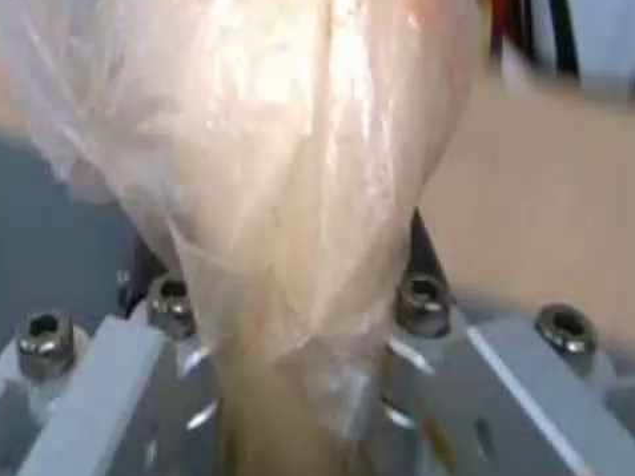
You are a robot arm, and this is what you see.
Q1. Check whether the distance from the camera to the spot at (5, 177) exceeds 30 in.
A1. no

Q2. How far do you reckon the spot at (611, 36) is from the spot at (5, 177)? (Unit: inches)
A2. About 105.8 in apart.

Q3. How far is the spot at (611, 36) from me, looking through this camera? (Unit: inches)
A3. It's roughly 104.3 in from the lens.

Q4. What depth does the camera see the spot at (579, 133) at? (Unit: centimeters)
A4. That's 51.4 cm.

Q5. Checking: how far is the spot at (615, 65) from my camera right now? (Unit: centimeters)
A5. I'd say 268.5 cm.

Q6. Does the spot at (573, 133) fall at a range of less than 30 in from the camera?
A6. yes

